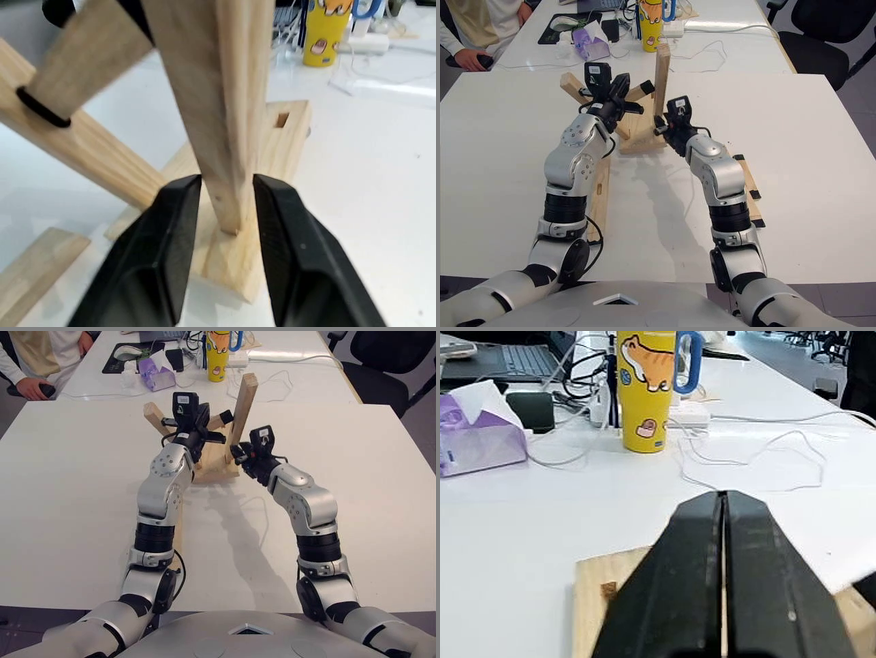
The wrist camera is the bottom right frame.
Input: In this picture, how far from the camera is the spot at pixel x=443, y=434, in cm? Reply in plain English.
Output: Seen from the camera, the spot at pixel x=443, y=434 lies at a depth of 46.3cm.
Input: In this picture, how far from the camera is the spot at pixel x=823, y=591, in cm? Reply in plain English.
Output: The spot at pixel x=823, y=591 appears at a camera distance of 5.9cm.
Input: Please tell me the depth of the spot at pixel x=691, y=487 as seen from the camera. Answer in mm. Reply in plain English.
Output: From the lens, the spot at pixel x=691, y=487 is about 477mm away.
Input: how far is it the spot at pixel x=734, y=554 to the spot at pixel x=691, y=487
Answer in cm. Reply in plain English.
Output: The spot at pixel x=734, y=554 and the spot at pixel x=691, y=487 sit about 41.0cm from each other.
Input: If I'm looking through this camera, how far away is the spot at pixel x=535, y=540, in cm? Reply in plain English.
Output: In camera coordinates, the spot at pixel x=535, y=540 has a depth of 37.7cm.
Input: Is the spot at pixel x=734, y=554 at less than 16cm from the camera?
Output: Yep.
